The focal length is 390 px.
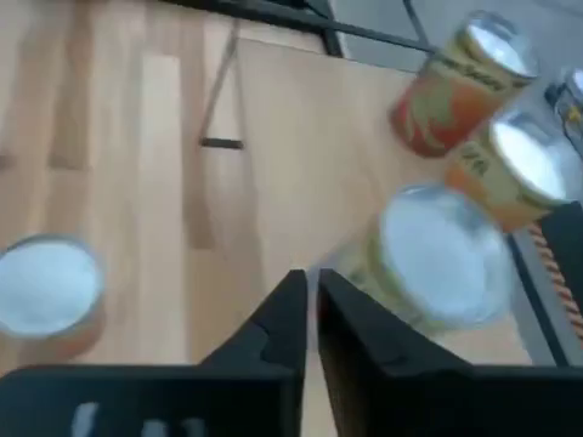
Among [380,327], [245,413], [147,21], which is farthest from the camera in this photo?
[147,21]

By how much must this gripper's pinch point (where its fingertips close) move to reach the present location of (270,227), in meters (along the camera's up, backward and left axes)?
(0.013, -0.154, 0.020)

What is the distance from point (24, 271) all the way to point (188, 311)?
15.3cm

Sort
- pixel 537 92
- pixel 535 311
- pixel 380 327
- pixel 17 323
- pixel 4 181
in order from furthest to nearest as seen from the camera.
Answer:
pixel 537 92 → pixel 535 311 → pixel 4 181 → pixel 17 323 → pixel 380 327

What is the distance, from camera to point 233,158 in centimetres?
46.7

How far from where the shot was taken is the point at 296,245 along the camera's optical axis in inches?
10.38

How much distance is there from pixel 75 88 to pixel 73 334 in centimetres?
29.9

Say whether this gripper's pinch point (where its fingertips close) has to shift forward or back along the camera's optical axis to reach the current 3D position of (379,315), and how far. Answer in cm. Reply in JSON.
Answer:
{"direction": "back", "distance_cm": 3.2}

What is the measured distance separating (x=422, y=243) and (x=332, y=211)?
120 millimetres

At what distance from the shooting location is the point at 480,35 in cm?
28.6

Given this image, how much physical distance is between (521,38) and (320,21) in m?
0.387

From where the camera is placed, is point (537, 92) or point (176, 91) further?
point (537, 92)

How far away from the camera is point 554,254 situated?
6.344 feet

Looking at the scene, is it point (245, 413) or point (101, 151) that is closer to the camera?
point (245, 413)

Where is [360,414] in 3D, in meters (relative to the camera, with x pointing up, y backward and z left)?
(-0.034, -0.069, -0.012)

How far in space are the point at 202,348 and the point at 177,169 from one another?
195 millimetres

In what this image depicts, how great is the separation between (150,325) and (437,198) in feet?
0.897

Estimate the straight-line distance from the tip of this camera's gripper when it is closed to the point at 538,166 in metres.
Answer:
0.191

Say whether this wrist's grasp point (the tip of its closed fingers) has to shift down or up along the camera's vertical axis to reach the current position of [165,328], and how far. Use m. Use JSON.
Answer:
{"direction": "down", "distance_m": 0.081}

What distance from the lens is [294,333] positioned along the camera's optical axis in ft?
0.223

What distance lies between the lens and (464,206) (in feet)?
0.625

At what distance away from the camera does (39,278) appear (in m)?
0.245

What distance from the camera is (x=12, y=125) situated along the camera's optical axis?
383 mm

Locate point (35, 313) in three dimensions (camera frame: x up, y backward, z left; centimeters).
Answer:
(-5.9, -23.4, 15.8)

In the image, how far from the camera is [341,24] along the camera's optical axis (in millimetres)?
644

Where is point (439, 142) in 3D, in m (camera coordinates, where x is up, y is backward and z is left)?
(0.063, -0.333, -0.123)
